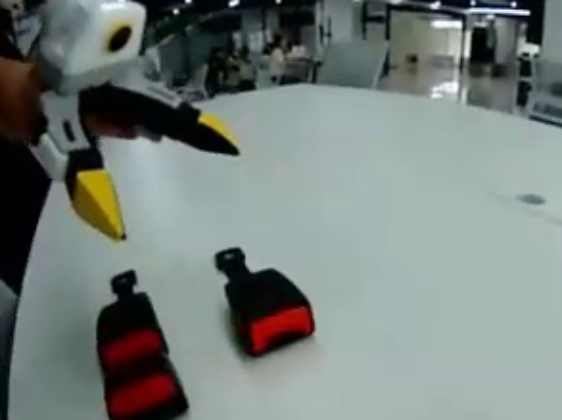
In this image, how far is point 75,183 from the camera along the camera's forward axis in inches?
9.18

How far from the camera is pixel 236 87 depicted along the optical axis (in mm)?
6072

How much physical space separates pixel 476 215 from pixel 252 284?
285mm

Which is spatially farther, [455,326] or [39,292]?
[39,292]

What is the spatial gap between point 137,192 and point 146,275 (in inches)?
11.70

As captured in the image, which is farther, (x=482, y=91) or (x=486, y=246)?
(x=482, y=91)

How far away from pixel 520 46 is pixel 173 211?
6.065m

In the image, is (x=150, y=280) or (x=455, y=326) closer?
(x=455, y=326)

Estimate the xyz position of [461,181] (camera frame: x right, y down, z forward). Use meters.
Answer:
(0.253, -0.048, 0.540)

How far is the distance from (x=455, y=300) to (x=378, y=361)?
93mm

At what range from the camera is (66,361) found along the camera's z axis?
0.286 meters

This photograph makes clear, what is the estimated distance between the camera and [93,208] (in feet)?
0.750

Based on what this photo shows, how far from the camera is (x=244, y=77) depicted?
609.7 cm

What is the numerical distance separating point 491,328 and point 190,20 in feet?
23.175

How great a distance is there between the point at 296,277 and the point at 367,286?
0.211 feet

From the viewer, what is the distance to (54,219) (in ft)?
2.033

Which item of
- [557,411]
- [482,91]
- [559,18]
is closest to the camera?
[557,411]

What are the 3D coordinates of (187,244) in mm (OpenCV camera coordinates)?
(-105, 34, 442)

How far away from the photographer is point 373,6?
5.895 m

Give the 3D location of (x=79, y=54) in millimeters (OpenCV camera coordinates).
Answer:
(-147, -115, 249)

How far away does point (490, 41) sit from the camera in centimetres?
503.4

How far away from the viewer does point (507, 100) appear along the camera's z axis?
15.280ft

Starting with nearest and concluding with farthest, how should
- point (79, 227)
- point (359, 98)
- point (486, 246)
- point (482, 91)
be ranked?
1. point (486, 246)
2. point (79, 227)
3. point (359, 98)
4. point (482, 91)
